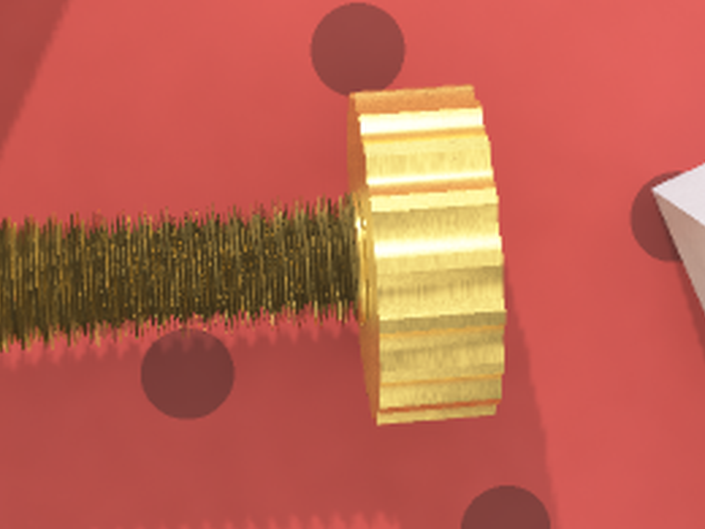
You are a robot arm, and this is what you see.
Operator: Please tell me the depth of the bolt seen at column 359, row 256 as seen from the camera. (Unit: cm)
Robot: roughly 30.3 centimetres
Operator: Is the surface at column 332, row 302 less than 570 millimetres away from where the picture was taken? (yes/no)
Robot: yes
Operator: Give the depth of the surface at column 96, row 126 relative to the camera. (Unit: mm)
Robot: roughly 330 millimetres
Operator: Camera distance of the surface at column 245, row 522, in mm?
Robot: roughly 343 millimetres
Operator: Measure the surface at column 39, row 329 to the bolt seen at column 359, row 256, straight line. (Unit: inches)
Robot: roughly 1.8 inches
